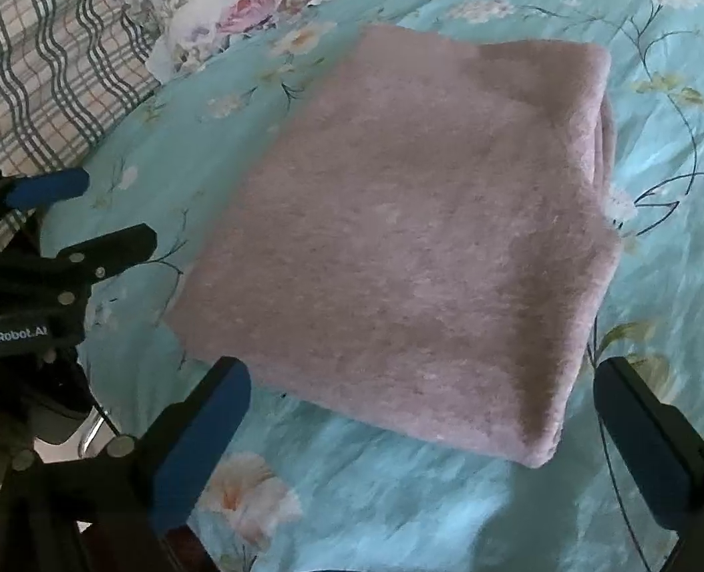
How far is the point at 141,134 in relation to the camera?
46.0 cm

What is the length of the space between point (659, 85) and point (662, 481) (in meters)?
0.353

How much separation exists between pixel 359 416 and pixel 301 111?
0.731ft

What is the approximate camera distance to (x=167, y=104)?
48.8cm

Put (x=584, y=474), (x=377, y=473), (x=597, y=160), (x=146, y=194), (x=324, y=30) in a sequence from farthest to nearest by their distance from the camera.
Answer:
(x=324, y=30) > (x=146, y=194) > (x=597, y=160) > (x=377, y=473) > (x=584, y=474)

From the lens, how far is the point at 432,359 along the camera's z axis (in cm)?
17.1

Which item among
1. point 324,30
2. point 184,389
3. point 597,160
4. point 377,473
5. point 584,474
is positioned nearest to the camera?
point 584,474

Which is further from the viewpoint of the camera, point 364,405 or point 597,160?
point 597,160

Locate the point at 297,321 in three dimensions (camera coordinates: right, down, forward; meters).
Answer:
(-0.027, 0.017, 0.198)

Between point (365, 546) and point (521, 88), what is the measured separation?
288 mm

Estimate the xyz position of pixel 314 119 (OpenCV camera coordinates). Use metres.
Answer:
(-0.029, -0.116, 0.273)

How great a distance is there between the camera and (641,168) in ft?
0.744

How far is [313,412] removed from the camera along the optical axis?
0.204 metres

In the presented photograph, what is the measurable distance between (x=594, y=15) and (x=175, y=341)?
49.3 centimetres

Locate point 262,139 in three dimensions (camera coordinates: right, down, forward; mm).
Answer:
(-88, -134, 363)

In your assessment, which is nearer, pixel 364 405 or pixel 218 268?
pixel 364 405

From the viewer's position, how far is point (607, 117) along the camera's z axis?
223 mm

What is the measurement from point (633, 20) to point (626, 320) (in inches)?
13.70

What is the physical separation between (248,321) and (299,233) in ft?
0.181

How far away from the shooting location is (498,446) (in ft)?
0.485

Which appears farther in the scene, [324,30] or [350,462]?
[324,30]

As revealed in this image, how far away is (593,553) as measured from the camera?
0.398ft

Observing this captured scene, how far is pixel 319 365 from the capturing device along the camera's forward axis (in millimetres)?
182
